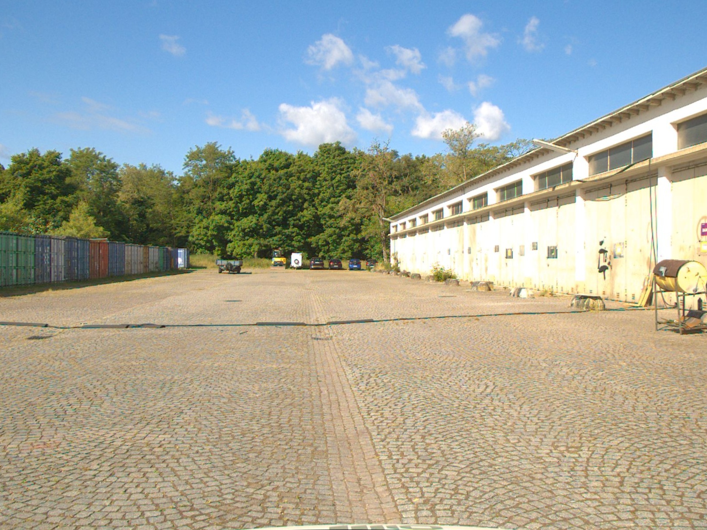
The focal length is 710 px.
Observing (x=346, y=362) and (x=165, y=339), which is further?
(x=165, y=339)

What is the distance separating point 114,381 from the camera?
8951mm

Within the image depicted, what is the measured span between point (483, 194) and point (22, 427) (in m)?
35.5

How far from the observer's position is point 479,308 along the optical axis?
19939mm

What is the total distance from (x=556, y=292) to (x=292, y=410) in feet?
68.2

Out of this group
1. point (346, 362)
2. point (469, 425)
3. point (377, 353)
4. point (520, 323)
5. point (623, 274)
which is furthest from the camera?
point (623, 274)

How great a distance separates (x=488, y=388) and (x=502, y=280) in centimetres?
2835

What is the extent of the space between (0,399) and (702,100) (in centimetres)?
1688

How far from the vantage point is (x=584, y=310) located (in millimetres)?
18574

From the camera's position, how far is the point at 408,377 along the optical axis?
932cm

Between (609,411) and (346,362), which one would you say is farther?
(346,362)

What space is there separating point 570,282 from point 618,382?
19.0 m

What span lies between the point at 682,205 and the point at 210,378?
48.5 feet

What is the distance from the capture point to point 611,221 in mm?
23467

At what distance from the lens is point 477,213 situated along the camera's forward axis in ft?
135

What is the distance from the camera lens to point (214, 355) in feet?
38.2

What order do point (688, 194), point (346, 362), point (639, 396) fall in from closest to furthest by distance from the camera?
point (639, 396)
point (346, 362)
point (688, 194)

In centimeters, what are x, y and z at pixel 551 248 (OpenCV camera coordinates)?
(806, -64, 2908)

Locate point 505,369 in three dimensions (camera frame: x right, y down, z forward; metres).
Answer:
(2.08, 1.35, 9.78)

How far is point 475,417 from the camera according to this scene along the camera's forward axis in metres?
6.91

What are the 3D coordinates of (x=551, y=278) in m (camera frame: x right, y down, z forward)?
(8.05, 0.50, 29.08)

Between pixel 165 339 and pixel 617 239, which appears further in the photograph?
pixel 617 239

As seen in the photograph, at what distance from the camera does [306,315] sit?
780 inches
